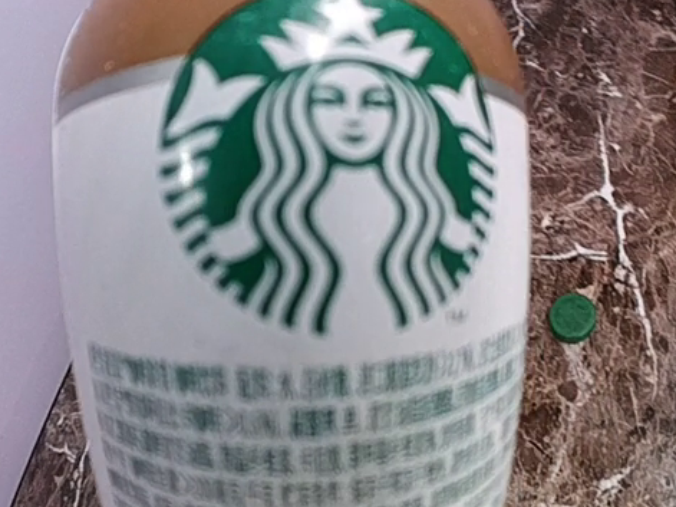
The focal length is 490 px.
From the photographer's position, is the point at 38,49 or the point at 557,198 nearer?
the point at 557,198

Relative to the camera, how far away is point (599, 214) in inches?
15.85

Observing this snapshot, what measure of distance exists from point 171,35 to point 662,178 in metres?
0.472

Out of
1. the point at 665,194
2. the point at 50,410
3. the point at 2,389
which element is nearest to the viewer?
the point at 665,194

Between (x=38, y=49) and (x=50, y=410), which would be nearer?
(x=38, y=49)

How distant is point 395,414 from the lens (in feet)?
0.171

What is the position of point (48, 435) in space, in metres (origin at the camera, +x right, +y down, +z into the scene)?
(-0.371, 0.241, 0.532)

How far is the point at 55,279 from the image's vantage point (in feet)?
1.915

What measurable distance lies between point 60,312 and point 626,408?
65.5cm

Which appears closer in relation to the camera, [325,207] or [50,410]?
[325,207]

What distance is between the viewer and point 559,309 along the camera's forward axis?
0.369 meters

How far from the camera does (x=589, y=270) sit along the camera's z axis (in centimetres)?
38.2

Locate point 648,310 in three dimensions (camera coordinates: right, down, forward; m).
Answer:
(0.250, 0.047, 0.341)

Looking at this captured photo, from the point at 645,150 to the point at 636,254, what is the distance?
119 mm

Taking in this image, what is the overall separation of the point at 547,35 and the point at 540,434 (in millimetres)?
476

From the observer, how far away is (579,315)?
359 mm

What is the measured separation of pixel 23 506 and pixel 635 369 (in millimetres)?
687

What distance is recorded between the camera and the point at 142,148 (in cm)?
4.9

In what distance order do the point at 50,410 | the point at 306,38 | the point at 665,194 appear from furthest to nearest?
the point at 50,410 → the point at 665,194 → the point at 306,38

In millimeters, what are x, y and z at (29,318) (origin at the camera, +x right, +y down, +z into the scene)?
(-400, 87, 550)

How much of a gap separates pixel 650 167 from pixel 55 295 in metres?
0.717

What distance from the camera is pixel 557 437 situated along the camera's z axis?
0.326m

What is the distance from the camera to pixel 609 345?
34.4cm
